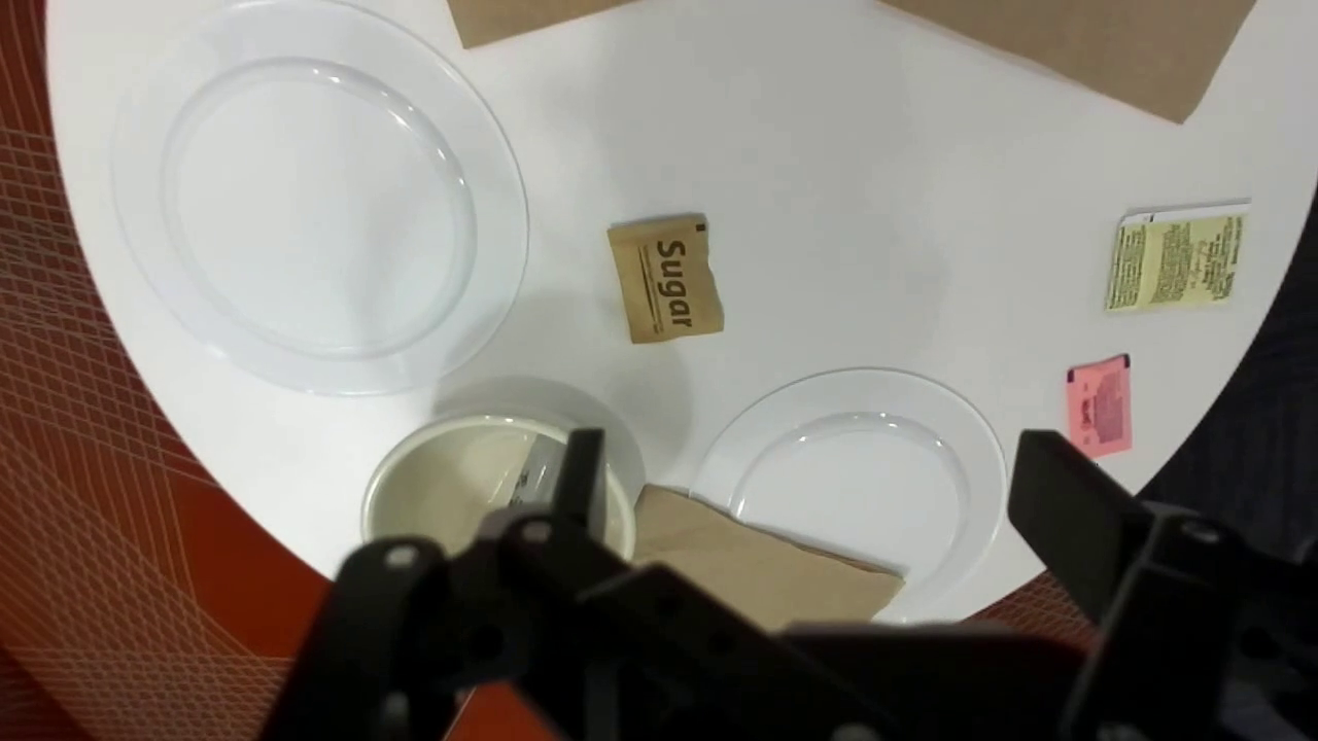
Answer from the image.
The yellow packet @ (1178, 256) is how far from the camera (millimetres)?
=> 390 millimetres
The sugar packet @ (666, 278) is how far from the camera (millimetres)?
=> 378 millimetres
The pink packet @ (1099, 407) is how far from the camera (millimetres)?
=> 426 millimetres
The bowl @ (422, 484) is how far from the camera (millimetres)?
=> 369 millimetres
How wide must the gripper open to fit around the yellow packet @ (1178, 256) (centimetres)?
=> 6.7 centimetres
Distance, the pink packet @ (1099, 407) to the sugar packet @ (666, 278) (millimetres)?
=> 257 millimetres
